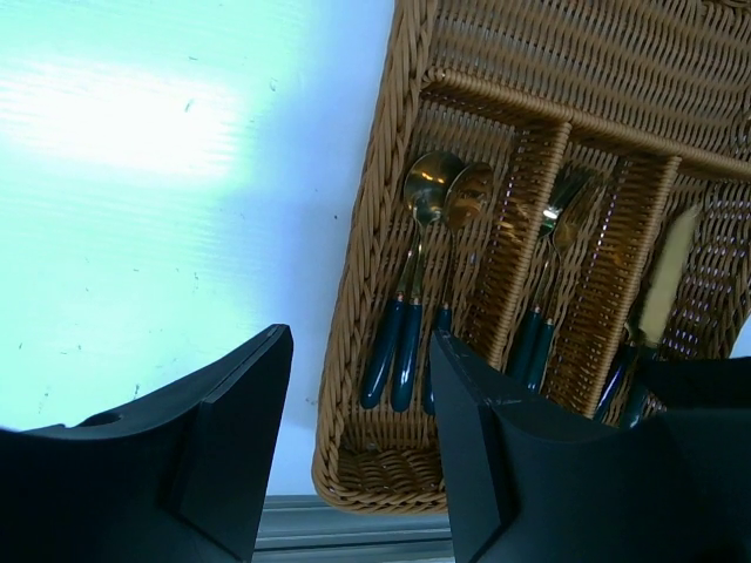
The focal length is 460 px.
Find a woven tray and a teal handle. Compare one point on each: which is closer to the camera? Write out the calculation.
Woven tray: pixel (491, 82), depth ~ 24.0 cm
Teal handle: pixel (387, 334), depth ~ 31.8 cm
Depths: 24.0 < 31.8
Closer to the camera: woven tray
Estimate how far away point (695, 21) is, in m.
0.31
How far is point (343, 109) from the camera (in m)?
0.28
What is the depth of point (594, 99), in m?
0.31
